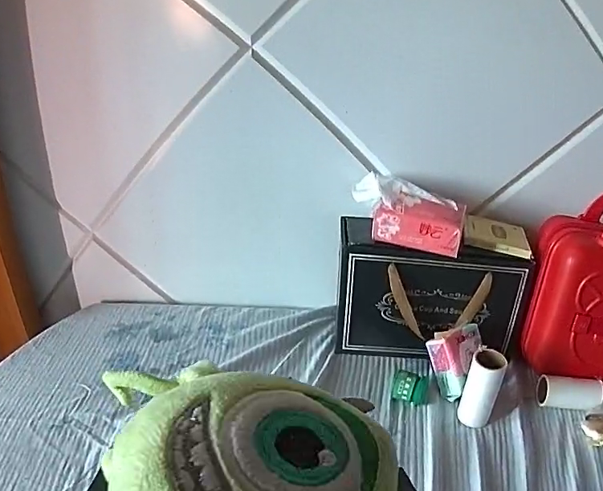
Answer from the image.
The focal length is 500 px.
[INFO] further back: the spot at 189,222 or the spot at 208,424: The spot at 189,222.
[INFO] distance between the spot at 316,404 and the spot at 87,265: 85.5 cm.
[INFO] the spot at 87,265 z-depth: 85.8 cm.
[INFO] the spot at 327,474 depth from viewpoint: 8.7 cm.
